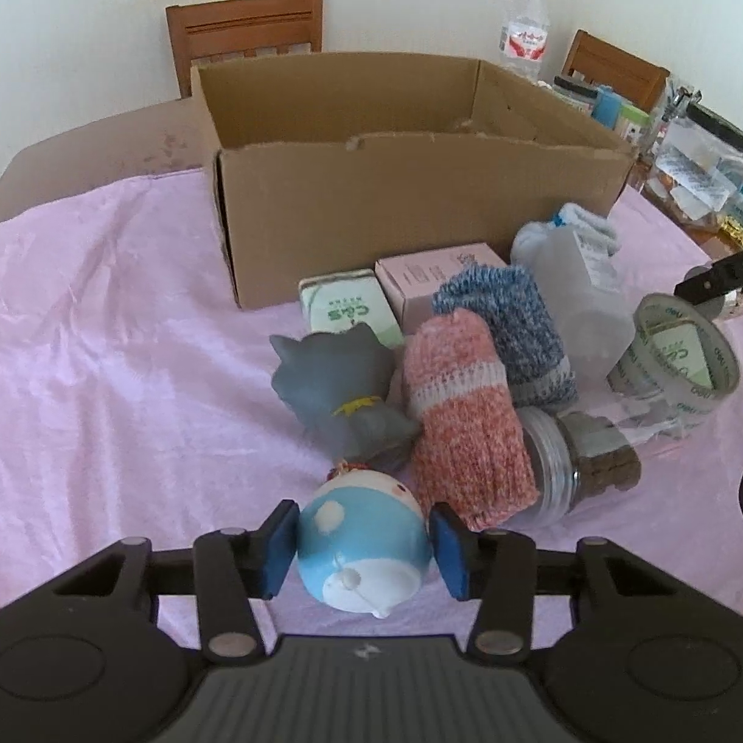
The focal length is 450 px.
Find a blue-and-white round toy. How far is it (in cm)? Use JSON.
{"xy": [362, 540], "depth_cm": 11.8}
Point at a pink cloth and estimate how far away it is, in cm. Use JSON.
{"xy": [89, 397], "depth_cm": 21.5}
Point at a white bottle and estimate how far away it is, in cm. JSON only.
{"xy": [515, 42], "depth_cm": 43.0}
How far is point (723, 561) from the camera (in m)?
0.185
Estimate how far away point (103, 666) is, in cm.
4.8
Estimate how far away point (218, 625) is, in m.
0.064
